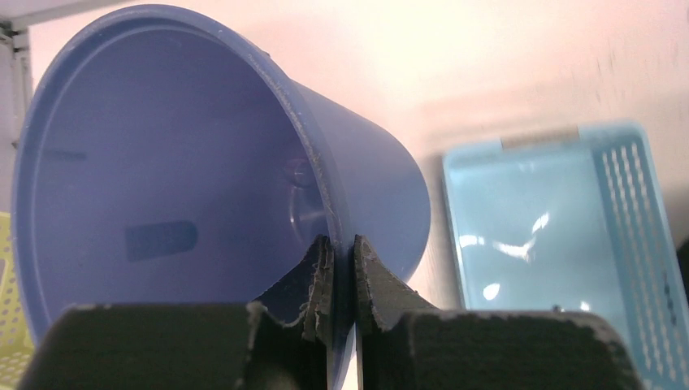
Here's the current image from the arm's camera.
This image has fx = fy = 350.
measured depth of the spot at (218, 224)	236 millimeters
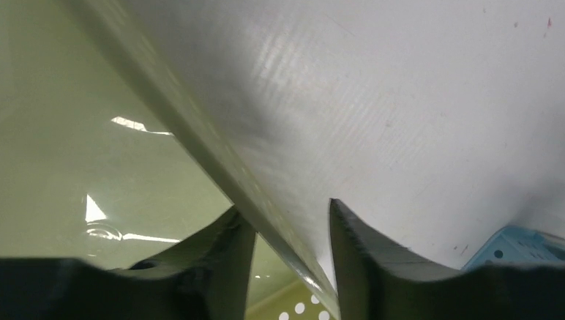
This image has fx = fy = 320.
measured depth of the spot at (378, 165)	213 millimeters
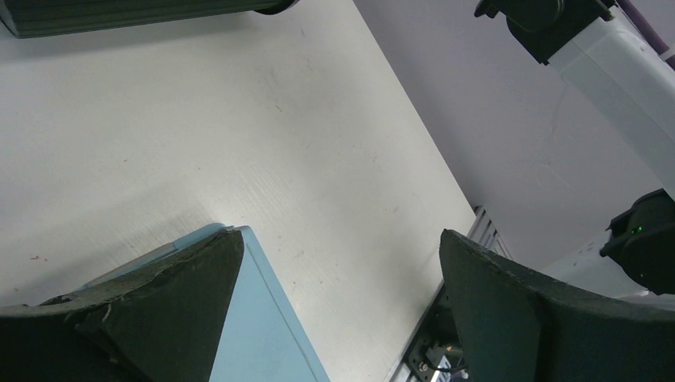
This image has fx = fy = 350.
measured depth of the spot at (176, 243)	371 millimeters
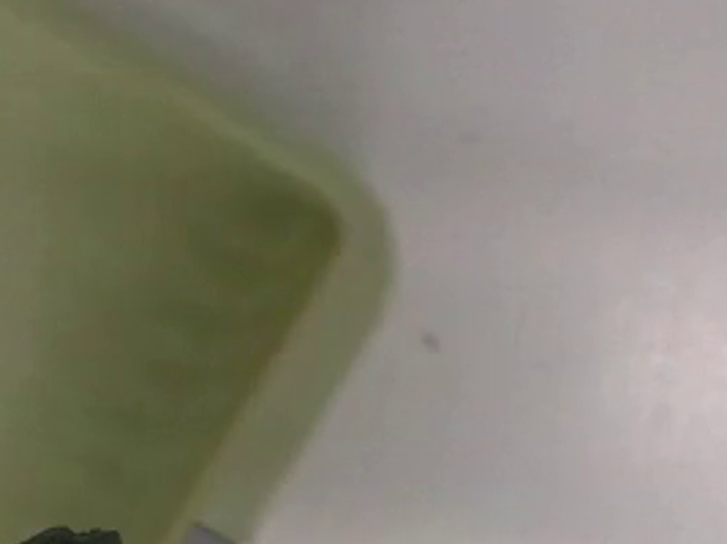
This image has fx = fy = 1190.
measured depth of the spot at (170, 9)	276 millimeters
